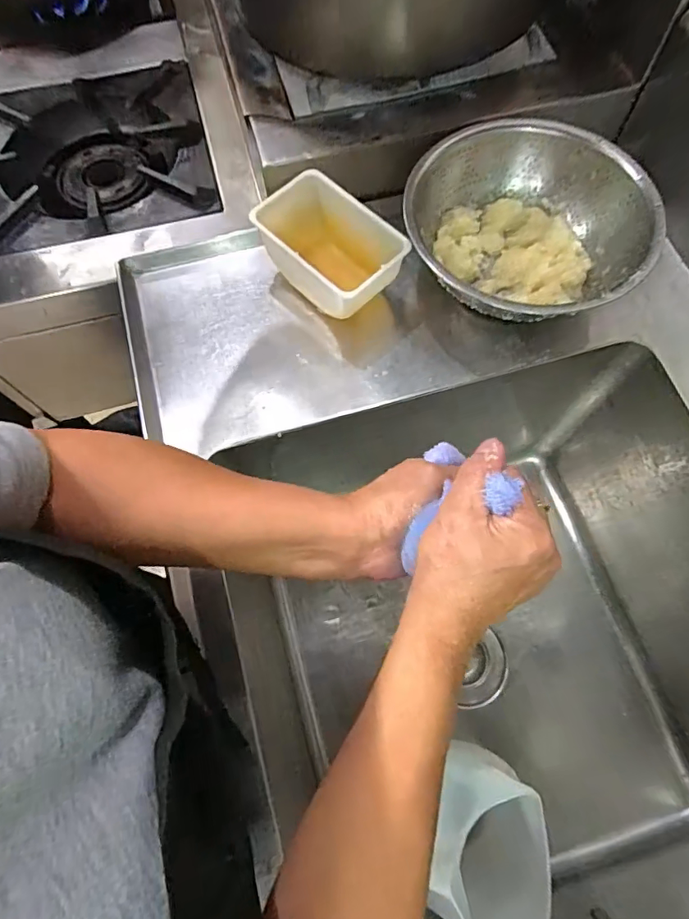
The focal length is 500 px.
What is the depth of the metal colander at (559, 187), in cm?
50.4
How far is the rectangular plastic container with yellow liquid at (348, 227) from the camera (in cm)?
50.6
